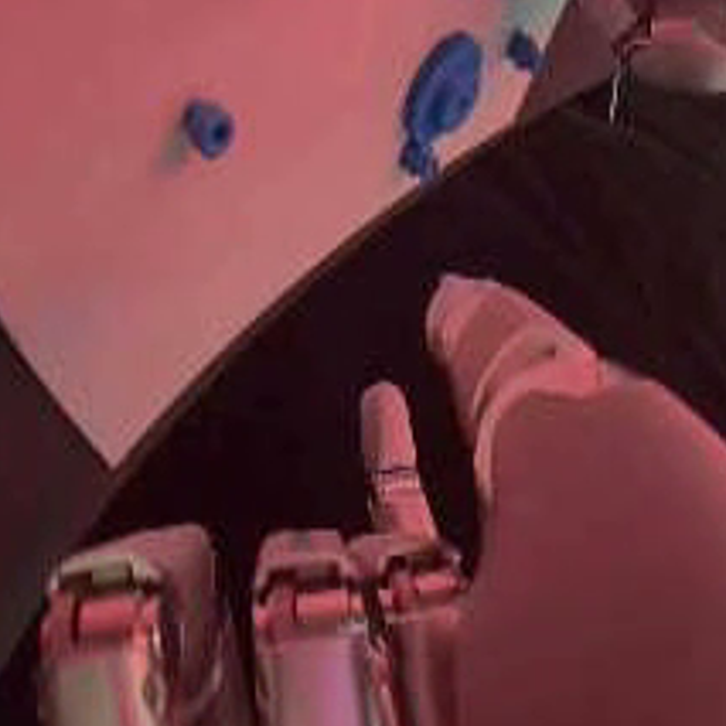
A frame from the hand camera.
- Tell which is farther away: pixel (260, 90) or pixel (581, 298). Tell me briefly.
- Pixel (581, 298) is the more distant one.
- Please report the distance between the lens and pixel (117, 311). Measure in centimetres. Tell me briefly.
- The camera is 18.1 cm from pixel (117, 311).
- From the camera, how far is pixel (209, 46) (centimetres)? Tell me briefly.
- It's roughly 13.7 cm from the lens.
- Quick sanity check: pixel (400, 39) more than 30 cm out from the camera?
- No.
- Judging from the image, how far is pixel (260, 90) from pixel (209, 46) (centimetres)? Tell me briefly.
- Around 3.5 cm, point to point.
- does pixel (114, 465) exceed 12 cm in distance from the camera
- Yes.
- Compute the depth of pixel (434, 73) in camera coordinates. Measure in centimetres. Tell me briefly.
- Estimated at 24.7 cm.
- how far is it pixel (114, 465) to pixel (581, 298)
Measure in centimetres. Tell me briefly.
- They're about 81.3 cm apart.
